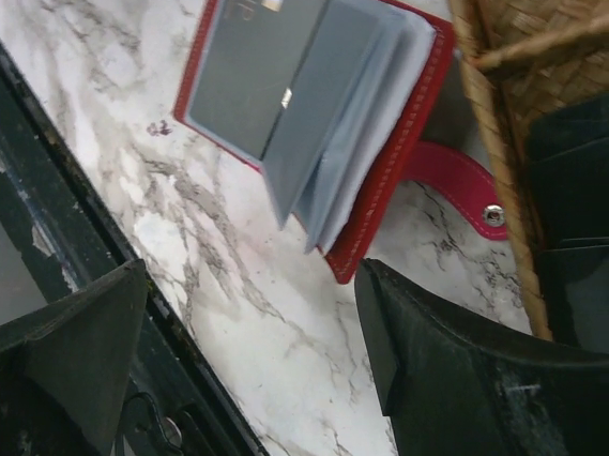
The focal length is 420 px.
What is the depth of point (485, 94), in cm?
11.4
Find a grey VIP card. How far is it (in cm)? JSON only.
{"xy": [272, 8], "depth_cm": 19.7}
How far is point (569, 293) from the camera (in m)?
0.154
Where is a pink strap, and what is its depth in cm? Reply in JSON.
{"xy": [448, 170], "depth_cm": 17.3}
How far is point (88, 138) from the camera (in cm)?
32.0
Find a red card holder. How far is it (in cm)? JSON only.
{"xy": [384, 176], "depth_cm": 14.7}
